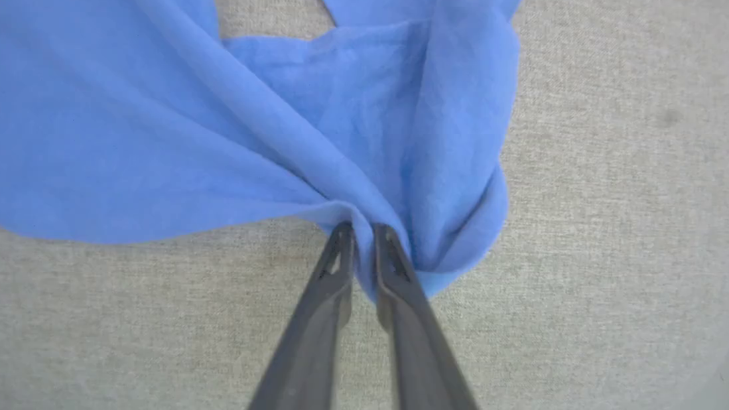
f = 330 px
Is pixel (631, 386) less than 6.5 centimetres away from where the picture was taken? No
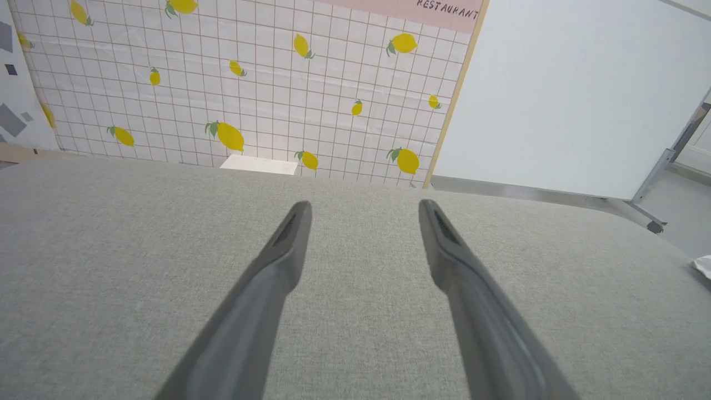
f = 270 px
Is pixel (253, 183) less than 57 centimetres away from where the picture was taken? Yes
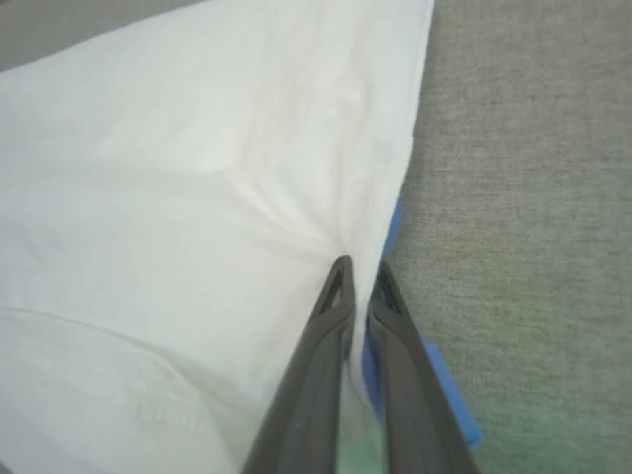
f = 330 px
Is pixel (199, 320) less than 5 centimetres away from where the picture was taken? No
